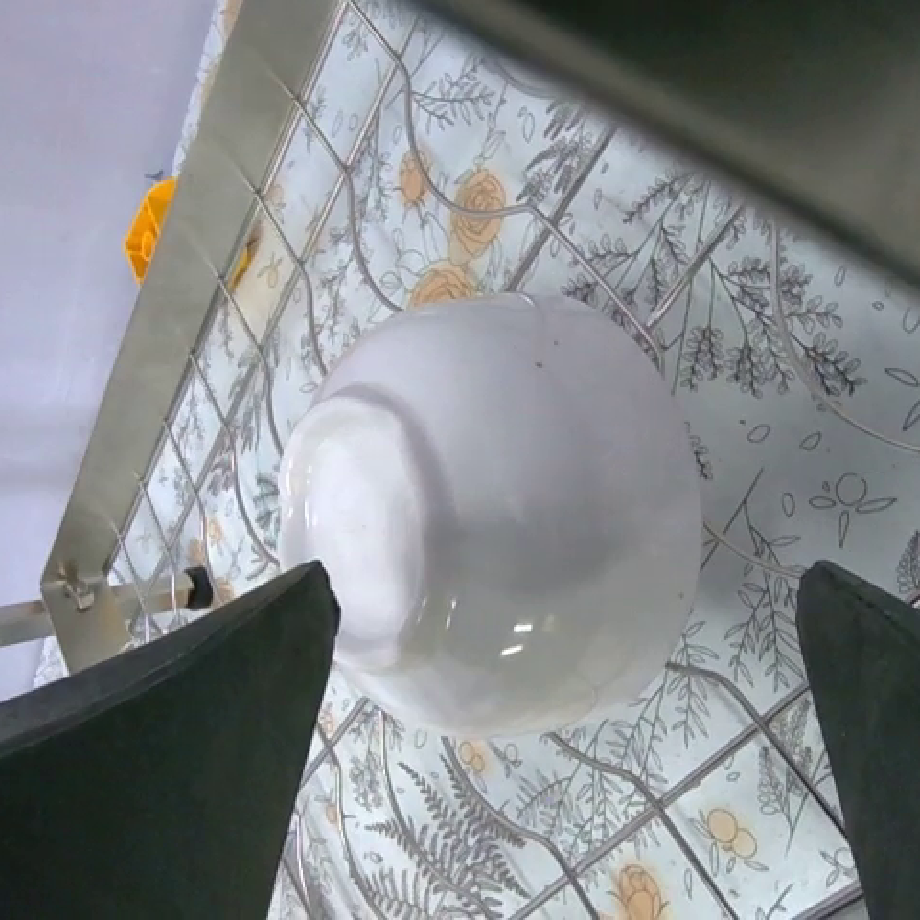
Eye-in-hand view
aim check on the white bowl at column 491, row 506, tolerance 3 centimetres
Write 1 for yes and 0 for no.

1

How far ahead of the fingertips is the white bowl at column 491, row 506, measured along the gripper's pointing direction, in cm? Answer in a sentence.

The gripper's remaining advance to be level with the white bowl at column 491, row 506 is 1.5 centimetres.

